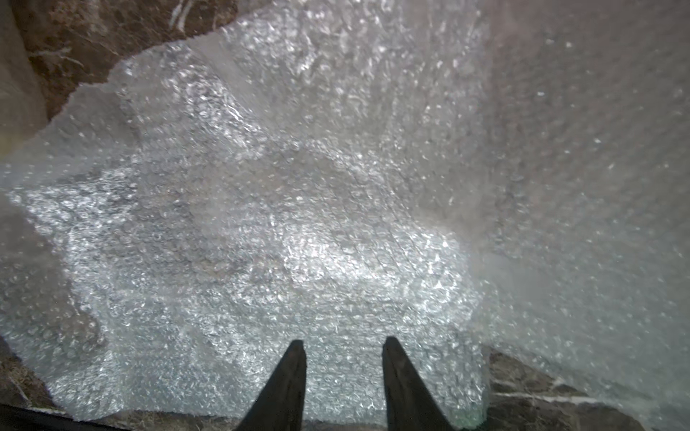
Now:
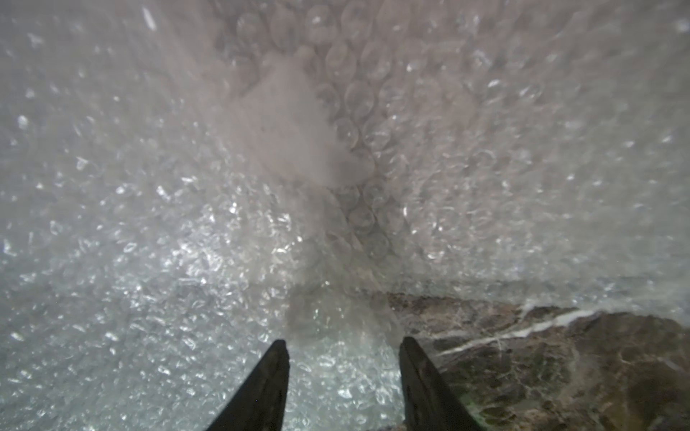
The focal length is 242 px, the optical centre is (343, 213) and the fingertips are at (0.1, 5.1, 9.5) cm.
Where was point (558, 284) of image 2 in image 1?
[579, 374]
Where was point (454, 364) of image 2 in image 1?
[500, 404]
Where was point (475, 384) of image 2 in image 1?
[510, 424]
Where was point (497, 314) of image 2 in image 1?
[538, 381]
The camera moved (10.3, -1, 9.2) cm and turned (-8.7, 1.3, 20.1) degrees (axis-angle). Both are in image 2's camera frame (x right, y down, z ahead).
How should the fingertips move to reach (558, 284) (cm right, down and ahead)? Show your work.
In image 1: (579, 374)
Lens distortion: small, but non-square pixels can throw off triangulation
Depth by eye ≈ 9.8 cm
Right of the camera ≈ 8.8 cm
Down from the camera ≈ 2.7 cm
From the fingertips = (right, down, depth) - fingertips = (8.8, 2.7, 9.8) - (0.1, 5.1, 9.5) = (8.7, -2.4, 0.3) cm
Between the fingers? no
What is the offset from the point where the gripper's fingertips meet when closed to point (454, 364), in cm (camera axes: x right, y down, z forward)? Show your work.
In image 1: (500, 404)
Lens distortion: small
Without the rotation = (500, 404) rotated by (8.7, -1.3, -20.1) degrees = (525, 293)
Disparity in x = 525 - 454 = 71 px
Pixels from centre = 525 - 343 = 182 px
Depth = (focal length × move right - pixels from centre × move ahead) / disparity = (242 × 10.3 - 182 × 9.2) / 71 = (2492.6 - 1674.4) / 71 = 818.2 / 71 = 11.5 cm
Right of the camera ≈ 5.3 cm
Down from the camera ≈ 6.7 cm
From the fingertips = (right, down, depth) - fingertips = (5.3, 6.7, 11.5) - (0.1, 5.1, 9.5) = (5.2, 1.6, 2.0) cm
Between the fingers? no
